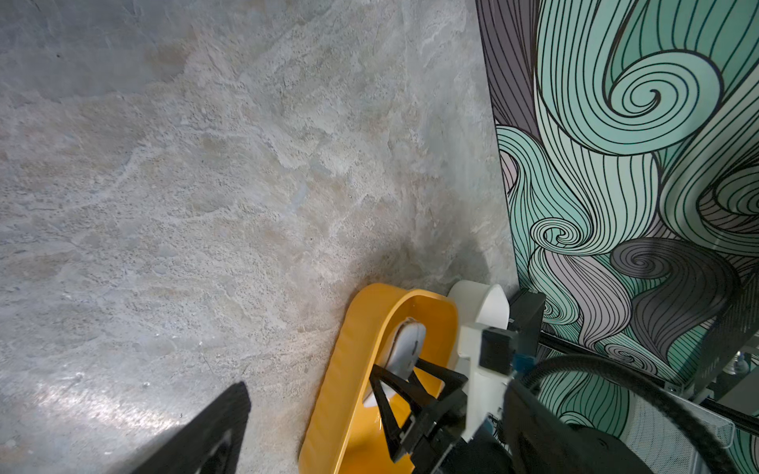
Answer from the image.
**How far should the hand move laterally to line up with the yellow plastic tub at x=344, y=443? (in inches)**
1.1 in to the left

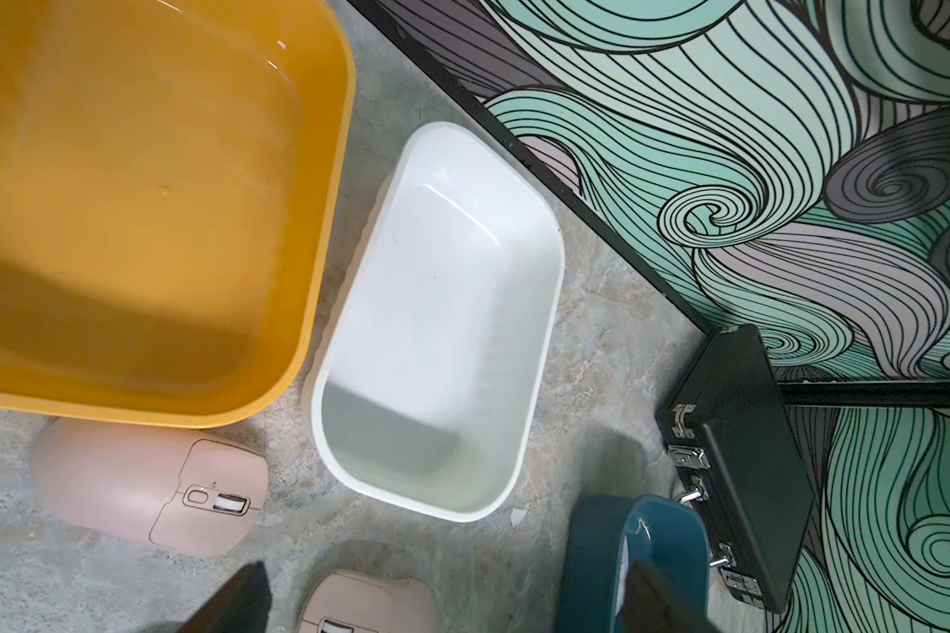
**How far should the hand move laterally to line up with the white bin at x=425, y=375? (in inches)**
0.6 in to the left

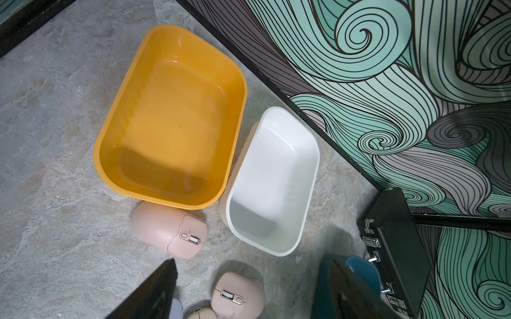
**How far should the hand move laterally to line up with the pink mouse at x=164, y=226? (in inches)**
4.8 in to the left

